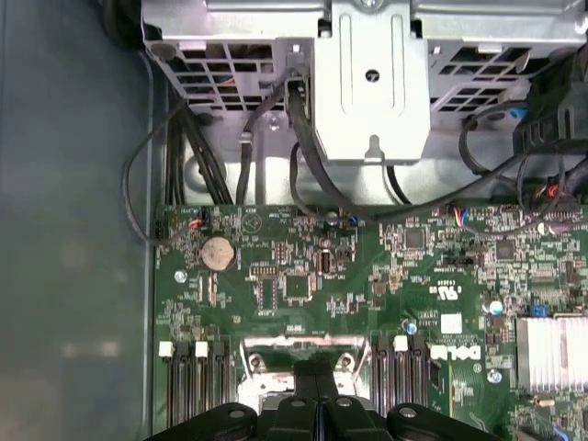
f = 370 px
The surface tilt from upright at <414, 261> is 88 deg.
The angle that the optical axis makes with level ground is 84 deg.
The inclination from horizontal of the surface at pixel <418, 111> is 0 deg.
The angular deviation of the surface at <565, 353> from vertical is 84 deg.
